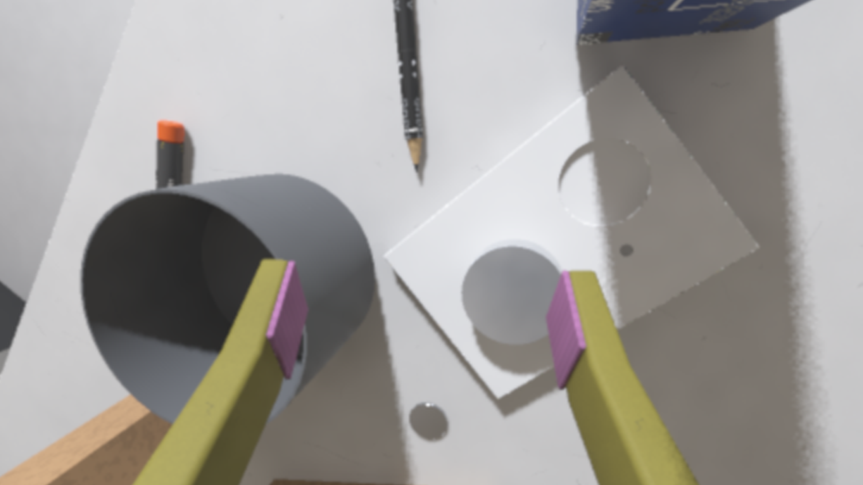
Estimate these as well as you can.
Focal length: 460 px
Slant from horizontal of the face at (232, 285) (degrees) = 0
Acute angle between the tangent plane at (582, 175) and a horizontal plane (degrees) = 0
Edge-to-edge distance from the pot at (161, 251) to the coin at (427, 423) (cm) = 5.3
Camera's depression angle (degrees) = 71
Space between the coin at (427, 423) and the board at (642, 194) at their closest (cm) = 3.5
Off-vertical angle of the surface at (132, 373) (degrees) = 0
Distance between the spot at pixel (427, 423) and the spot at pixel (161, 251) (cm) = 16.6
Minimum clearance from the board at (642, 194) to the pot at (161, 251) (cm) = 1.0
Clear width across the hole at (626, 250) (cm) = 0.5
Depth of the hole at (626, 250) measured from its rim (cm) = 0.4
